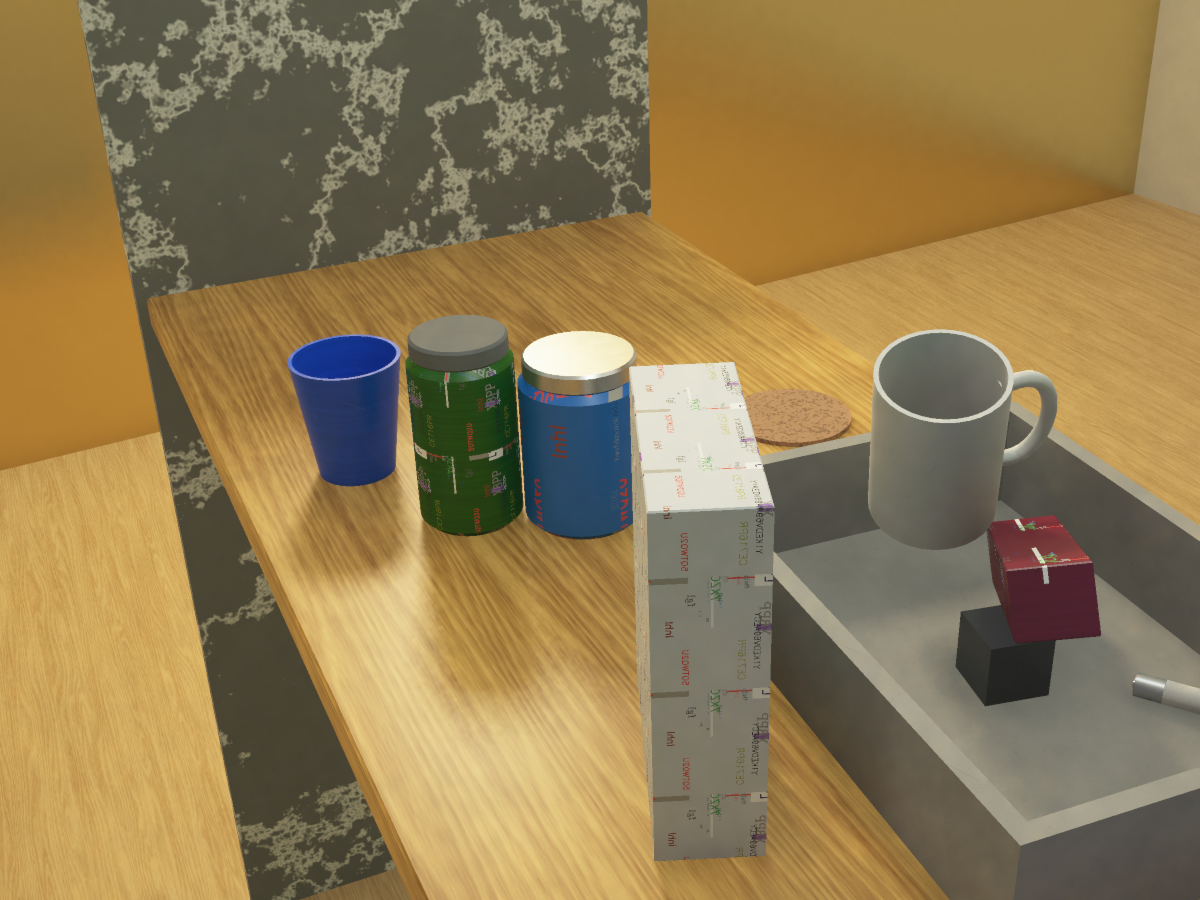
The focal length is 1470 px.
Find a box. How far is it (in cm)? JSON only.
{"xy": [701, 609], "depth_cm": 68.9}
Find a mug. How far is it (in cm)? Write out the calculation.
Location: (945, 458)
Edges: (883, 530), (993, 345)
Size in the image = √((993 - 883)² + (530 - 345)²) = 215 px
Physical size ≈ 13.4 cm
Distance = focal length · physical size / size in the image = 1470 · 13.4 / 215 = 91.6 cm
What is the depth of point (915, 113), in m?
3.773
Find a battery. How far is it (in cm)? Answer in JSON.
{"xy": [1167, 692], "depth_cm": 84.8}
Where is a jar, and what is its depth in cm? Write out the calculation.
Location: (464, 424)
Edges: (456, 315), (472, 535)
Size in the image = √((472 - 456)² + (535 - 315)²) = 221 px
Physical size ≈ 15.6 cm
Distance = focal length · physical size / size in the image = 1470 · 15.6 / 221 = 103.8 cm
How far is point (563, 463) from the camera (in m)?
1.014
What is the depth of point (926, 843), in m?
0.742
